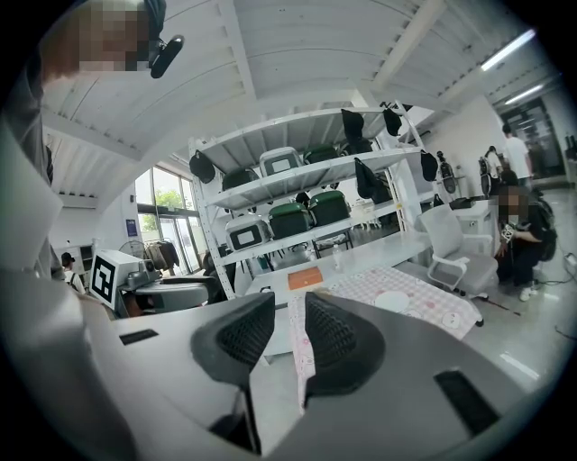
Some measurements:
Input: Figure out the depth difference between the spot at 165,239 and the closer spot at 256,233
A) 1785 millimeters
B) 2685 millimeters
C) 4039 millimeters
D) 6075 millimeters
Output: B) 2685 millimeters
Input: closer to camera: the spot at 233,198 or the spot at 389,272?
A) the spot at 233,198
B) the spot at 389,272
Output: B) the spot at 389,272
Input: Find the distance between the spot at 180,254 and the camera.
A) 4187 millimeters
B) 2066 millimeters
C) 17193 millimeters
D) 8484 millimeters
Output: A) 4187 millimeters
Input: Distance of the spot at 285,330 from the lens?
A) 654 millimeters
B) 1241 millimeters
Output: A) 654 millimeters
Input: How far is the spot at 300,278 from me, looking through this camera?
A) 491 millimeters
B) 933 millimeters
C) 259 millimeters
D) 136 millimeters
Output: B) 933 millimeters
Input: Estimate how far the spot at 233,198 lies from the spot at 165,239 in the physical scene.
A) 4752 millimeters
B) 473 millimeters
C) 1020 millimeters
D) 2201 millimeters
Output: A) 4752 millimeters
